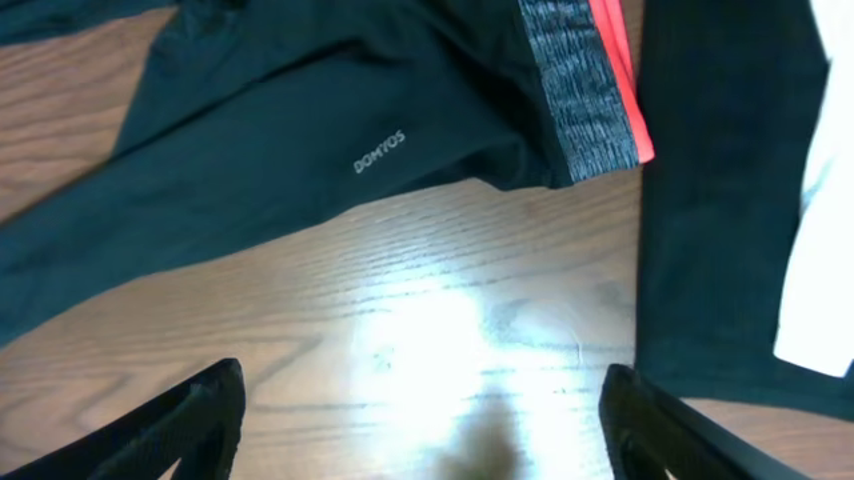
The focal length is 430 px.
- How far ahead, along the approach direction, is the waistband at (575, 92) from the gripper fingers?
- 19.4 centimeters
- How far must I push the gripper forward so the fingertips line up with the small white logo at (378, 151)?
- 21.2 centimeters
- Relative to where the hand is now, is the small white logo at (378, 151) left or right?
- left
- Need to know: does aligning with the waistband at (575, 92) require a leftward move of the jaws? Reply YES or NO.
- NO
